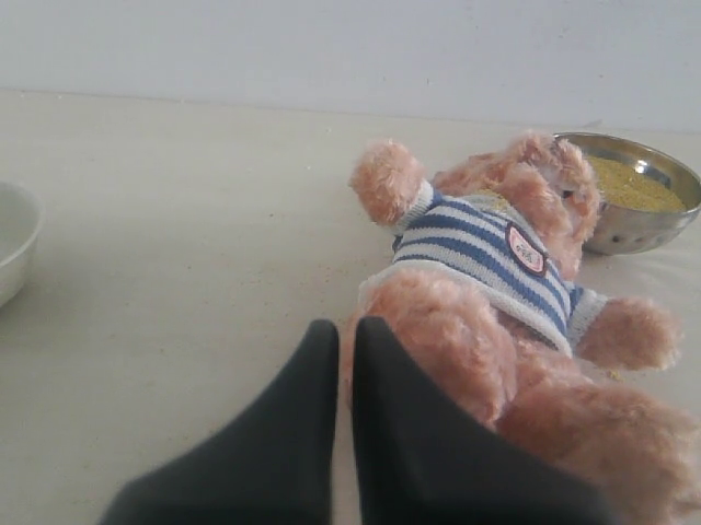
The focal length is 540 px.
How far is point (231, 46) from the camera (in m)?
0.628
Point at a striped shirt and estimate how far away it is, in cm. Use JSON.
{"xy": [473, 237], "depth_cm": 30.1}
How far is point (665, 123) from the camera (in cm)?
69.5
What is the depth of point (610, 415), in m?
0.193
